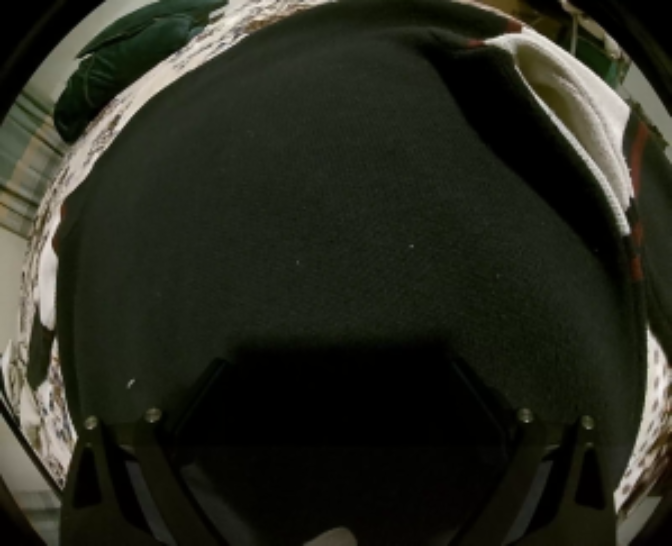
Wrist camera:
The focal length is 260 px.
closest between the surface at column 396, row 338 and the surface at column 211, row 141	surface at column 396, row 338
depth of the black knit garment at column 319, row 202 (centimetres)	11.8
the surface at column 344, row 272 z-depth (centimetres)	11.0
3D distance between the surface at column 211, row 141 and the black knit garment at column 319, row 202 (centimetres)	11.3
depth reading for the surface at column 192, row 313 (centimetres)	12.6
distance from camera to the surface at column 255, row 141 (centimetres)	13.9
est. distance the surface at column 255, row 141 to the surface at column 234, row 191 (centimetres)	3.9
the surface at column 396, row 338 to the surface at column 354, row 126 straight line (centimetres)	11.3
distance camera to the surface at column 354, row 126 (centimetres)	12.3
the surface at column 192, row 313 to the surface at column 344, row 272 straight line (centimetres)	8.8
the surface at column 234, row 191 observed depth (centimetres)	13.4
